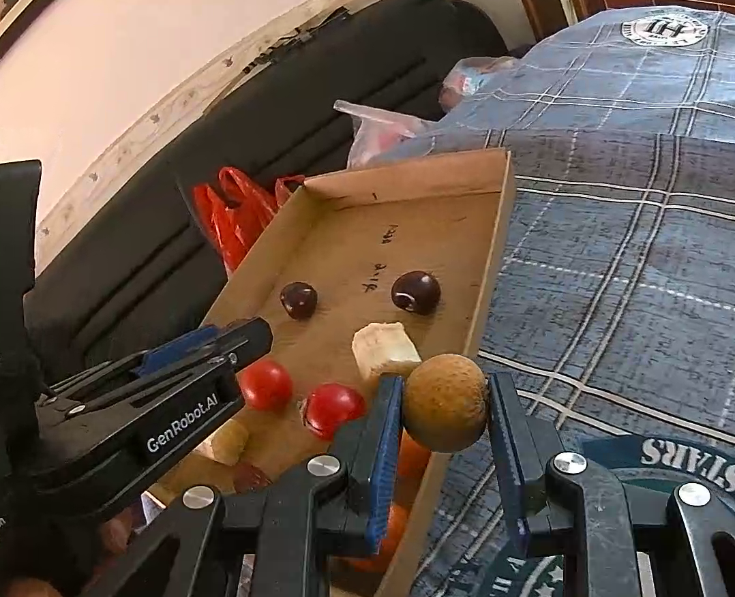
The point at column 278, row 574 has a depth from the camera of 2 inches.
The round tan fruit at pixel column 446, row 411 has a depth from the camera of 4 inches.
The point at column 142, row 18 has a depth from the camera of 39 inches.
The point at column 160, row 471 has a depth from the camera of 4 inches.
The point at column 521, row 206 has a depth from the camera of 11 inches.
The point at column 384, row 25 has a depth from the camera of 40 inches.
